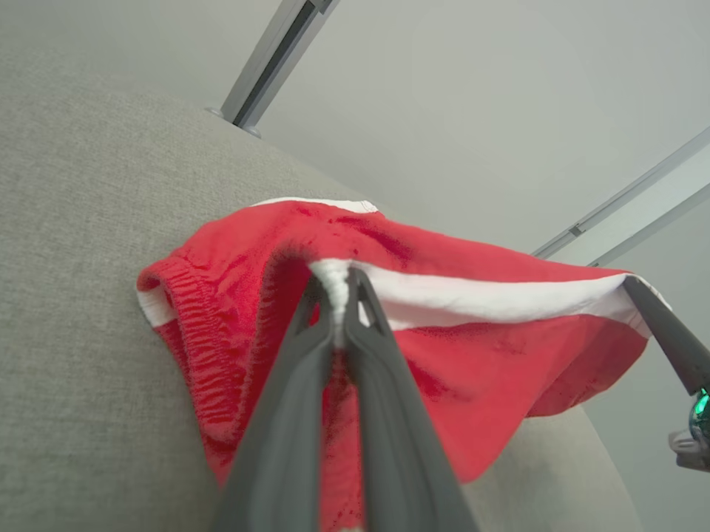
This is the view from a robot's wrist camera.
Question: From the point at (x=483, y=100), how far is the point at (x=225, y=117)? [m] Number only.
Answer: 0.509

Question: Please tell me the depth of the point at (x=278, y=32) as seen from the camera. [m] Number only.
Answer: 0.553

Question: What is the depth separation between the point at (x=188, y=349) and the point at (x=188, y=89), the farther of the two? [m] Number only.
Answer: 0.417

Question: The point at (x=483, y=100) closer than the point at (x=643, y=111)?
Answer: yes

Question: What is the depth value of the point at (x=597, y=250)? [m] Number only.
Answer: 1.191

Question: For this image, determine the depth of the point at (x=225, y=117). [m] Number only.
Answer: 0.632

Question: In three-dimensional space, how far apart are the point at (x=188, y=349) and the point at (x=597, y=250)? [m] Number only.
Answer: 1.354

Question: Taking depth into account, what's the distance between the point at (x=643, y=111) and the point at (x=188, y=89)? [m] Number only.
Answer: 1.015

